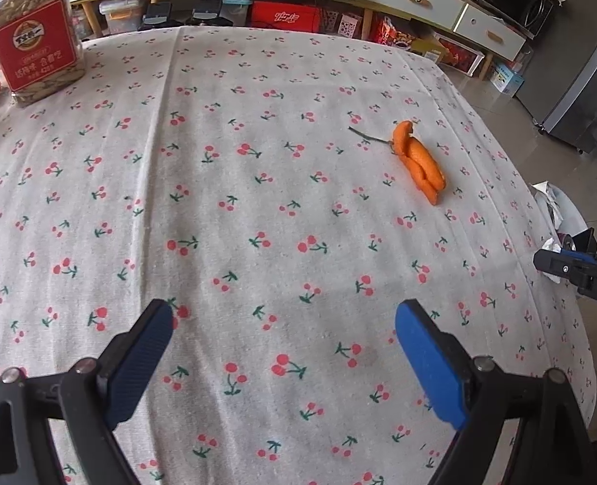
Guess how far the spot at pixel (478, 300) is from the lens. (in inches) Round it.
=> 8 inches
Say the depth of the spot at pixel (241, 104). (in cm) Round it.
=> 23 centimetres
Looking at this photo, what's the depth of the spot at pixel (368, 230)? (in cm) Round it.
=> 20 centimetres
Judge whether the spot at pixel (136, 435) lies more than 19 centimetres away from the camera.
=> no
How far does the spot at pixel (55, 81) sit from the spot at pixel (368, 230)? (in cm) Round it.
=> 33 centimetres
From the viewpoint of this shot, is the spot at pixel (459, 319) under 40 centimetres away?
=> yes
